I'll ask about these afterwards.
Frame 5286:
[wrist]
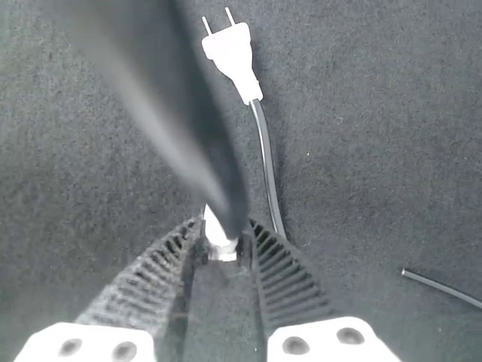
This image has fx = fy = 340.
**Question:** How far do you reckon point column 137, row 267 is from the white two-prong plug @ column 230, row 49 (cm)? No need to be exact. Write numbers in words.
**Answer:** Twelve centimetres

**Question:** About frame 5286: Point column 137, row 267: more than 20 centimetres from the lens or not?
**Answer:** No

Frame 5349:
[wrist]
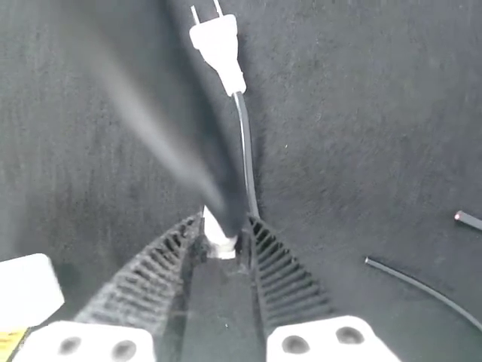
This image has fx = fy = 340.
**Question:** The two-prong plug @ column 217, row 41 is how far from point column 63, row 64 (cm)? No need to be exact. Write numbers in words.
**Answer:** Eight centimetres

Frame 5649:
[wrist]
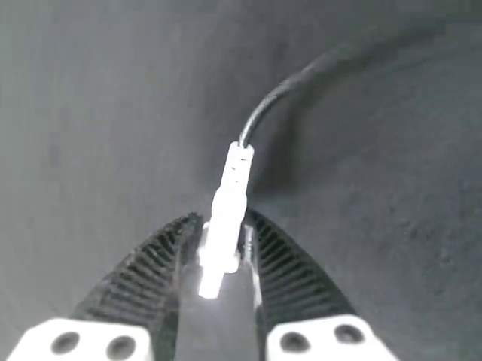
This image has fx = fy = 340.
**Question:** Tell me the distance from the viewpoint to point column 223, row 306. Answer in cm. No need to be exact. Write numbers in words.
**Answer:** Sixteen centimetres

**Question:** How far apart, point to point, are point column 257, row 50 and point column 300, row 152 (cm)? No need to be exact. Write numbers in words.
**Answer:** Four centimetres

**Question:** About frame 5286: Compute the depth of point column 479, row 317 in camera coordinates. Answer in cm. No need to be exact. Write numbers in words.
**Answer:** Seventeen centimetres

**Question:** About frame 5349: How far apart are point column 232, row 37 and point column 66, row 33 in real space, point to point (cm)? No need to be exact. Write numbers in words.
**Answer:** Nine centimetres

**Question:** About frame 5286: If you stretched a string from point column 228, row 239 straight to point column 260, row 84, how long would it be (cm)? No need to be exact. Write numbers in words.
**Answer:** Nine centimetres

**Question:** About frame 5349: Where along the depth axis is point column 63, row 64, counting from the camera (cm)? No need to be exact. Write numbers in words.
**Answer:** Eighteen centimetres

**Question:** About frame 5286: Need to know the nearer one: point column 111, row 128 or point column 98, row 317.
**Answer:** Point column 98, row 317

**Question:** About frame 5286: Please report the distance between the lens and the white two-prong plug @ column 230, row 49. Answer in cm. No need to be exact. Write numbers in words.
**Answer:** Seventeen centimetres

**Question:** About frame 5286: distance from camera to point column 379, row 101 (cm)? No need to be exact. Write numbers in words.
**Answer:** Seventeen centimetres

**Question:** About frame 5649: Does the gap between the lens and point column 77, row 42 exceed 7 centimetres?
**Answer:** Yes

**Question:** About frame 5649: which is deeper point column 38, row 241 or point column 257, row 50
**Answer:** Point column 38, row 241

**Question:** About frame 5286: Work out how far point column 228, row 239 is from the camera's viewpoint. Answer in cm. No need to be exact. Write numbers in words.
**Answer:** Twelve centimetres

